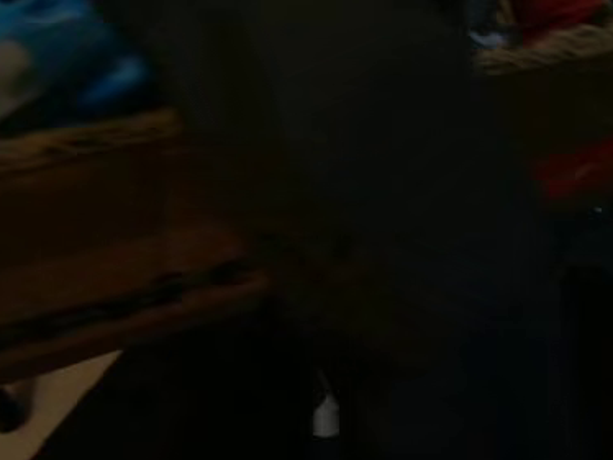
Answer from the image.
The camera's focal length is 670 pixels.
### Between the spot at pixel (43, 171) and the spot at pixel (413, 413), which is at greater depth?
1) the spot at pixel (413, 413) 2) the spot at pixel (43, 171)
2) the spot at pixel (43, 171)

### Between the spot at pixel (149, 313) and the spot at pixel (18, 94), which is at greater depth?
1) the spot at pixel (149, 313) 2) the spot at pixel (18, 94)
1) the spot at pixel (149, 313)

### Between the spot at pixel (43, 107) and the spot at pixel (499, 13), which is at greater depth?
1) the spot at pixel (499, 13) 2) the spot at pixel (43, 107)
1) the spot at pixel (499, 13)

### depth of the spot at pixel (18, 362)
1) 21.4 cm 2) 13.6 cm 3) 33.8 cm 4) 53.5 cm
1) 21.4 cm

